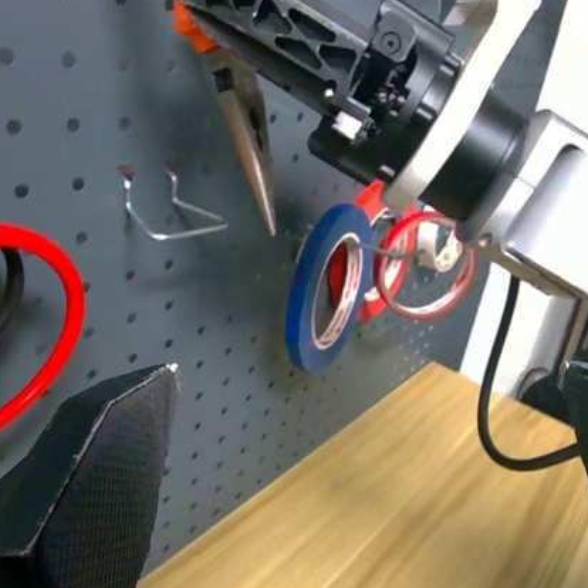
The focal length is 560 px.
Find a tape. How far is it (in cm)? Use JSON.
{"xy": [371, 303], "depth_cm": 44.9}
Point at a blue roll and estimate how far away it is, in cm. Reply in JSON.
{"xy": [314, 348], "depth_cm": 37.3}
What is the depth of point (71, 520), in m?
0.064
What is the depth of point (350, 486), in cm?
47.8
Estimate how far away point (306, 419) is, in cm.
47.5
